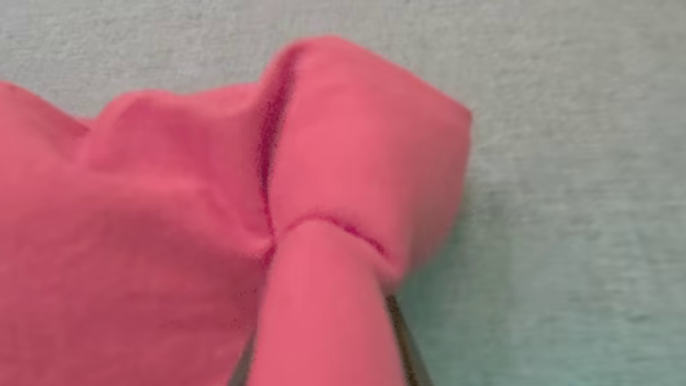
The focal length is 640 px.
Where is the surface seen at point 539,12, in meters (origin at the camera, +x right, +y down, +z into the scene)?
(0.050, -0.046, 0.168)

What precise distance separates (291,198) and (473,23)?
9.2cm

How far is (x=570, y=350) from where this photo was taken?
10.2 cm

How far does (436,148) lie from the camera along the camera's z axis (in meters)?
0.114

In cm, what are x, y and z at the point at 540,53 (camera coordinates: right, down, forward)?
(4.6, -3.3, 15.5)

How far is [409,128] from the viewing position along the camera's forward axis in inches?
4.37

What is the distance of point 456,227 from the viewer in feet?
0.399

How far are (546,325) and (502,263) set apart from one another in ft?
0.046

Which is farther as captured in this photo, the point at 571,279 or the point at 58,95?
the point at 58,95

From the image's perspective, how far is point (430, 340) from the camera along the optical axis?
106 mm

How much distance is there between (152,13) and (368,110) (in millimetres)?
116

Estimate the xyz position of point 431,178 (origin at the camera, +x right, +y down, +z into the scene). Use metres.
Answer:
(0.015, -0.002, 0.110)

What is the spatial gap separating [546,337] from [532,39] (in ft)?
0.272

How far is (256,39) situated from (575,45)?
81mm

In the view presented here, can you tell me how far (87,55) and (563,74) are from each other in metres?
0.128

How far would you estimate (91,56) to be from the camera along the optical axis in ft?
0.600

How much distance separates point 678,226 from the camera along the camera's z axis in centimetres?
11.5

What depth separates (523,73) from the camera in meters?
0.150

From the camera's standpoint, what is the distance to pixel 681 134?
0.429 feet
